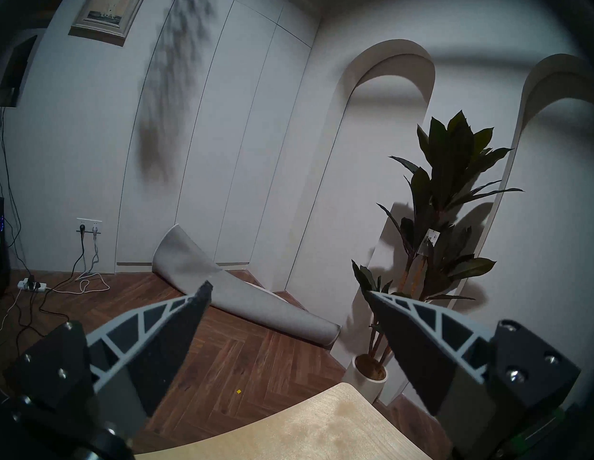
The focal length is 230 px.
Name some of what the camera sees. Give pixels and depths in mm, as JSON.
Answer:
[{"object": "rolled grey mat", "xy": [246, 292], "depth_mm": 1675}, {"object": "potted plant", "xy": [438, 227], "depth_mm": 1016}]

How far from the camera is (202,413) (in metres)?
0.873

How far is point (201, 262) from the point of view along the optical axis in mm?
1784

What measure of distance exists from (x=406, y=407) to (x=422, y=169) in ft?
4.460

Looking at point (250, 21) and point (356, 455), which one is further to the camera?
point (250, 21)

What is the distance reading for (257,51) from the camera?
1663 millimetres

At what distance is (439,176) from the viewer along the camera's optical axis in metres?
0.892

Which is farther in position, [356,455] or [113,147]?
[113,147]

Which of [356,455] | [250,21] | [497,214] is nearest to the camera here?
[356,455]

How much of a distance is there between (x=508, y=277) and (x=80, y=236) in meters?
2.619

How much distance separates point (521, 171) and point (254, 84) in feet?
6.210

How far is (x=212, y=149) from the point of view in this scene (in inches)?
69.12

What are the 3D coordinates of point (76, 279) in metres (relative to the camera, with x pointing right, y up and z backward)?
(-1.536, -0.349, -1.355)

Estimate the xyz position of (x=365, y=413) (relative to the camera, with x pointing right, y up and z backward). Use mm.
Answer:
(112, -301, -340)

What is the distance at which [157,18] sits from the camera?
1163 millimetres

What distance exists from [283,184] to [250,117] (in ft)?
2.031

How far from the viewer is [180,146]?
1.601 m

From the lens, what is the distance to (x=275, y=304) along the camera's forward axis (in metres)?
1.629
